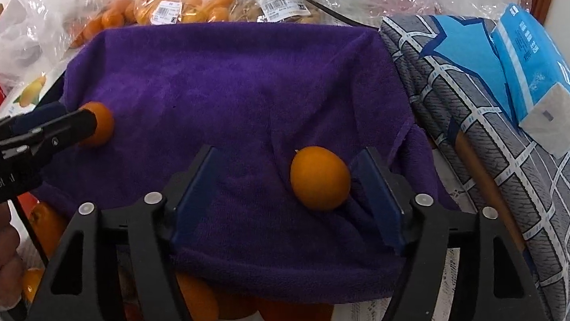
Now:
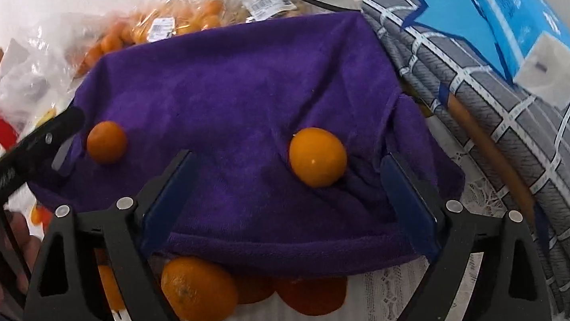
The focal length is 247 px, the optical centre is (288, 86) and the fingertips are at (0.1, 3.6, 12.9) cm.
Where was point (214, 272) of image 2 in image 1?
[196, 286]
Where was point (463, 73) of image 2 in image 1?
[477, 112]
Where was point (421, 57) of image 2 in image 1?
[436, 89]
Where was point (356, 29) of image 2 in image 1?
[372, 47]
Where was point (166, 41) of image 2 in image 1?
[170, 26]
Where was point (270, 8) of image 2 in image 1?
[284, 10]
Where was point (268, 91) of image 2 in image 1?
[272, 98]
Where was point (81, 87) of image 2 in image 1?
[74, 60]
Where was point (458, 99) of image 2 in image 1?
[467, 137]
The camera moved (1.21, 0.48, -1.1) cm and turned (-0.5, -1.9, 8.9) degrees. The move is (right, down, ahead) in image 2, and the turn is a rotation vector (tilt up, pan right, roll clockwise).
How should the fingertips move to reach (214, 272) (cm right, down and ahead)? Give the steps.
Match in image 1: (196, 286)
Lens distortion: too large to triangulate
Estimated depth: about 8.8 cm
Right of the camera: about -3.5 cm
Down from the camera: about 8.8 cm
Offset = (right, down, depth) - fingertips = (-3.5, 8.8, 8.8) - (0.1, 3.6, 12.9) = (-3.6, 5.2, -4.1) cm
Between the fingers? no
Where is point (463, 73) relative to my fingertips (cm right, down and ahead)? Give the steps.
Match in image 1: (477, 112)
Lens distortion: too large to triangulate
Estimated depth: about 12.8 cm
Right of the camera: about 11.2 cm
Down from the camera: about -0.8 cm
Offset = (right, down, depth) - fingertips = (11.2, -0.8, 12.8) - (0.1, 3.6, 12.9) = (11.1, -4.4, -0.1) cm
Between the fingers? no
